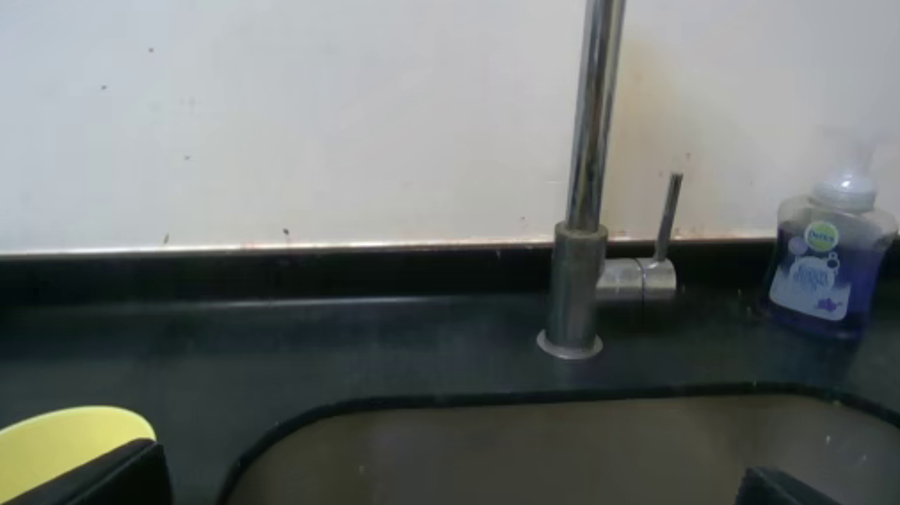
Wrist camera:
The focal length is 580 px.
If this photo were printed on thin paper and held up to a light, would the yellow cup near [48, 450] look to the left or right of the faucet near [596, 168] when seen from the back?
right
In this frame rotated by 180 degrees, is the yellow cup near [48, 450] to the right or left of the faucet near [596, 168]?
right
